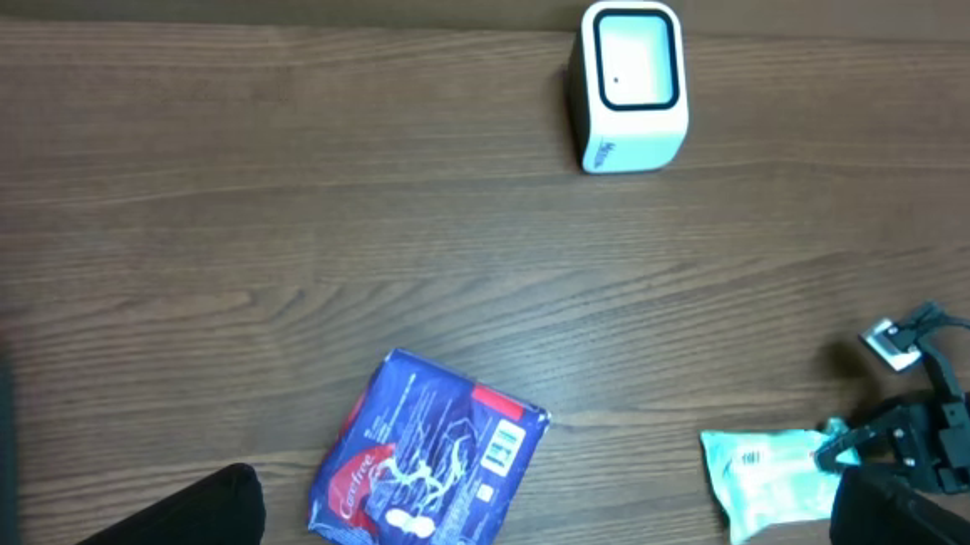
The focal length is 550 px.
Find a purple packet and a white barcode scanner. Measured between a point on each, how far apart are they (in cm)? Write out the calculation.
Purple packet: at (426, 461), depth ≈ 34.4 cm
White barcode scanner: at (627, 94), depth ≈ 45.0 cm
Offset across the image ≈ 30.9 cm
Depth offset = 45.0 - 34.4 = 10.6 cm
Straight-line distance = √(offset across the image² + depth offset²) = √(30.9² + 10.6²) = 32.7 cm
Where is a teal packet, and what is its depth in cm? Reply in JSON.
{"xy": [773, 487], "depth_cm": 42.1}
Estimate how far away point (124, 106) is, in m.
0.442
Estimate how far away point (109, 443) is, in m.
0.369
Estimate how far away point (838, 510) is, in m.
0.085
